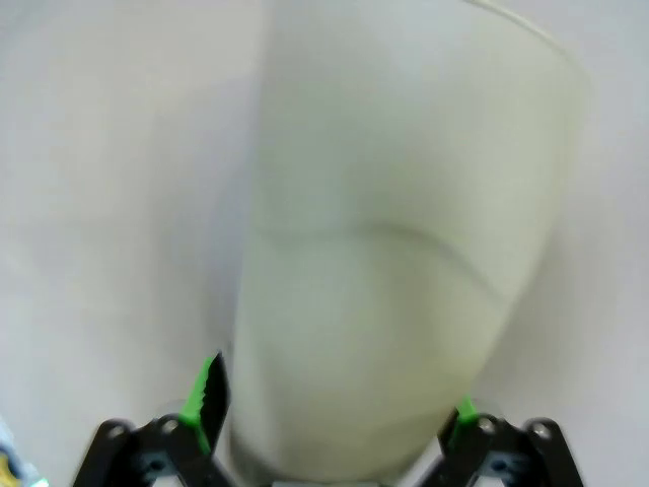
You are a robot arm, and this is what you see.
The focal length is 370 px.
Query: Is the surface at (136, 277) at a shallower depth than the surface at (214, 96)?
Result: No.
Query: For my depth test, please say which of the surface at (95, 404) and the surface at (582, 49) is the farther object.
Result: The surface at (95, 404).
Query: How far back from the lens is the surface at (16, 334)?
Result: Approximately 7.2 inches.
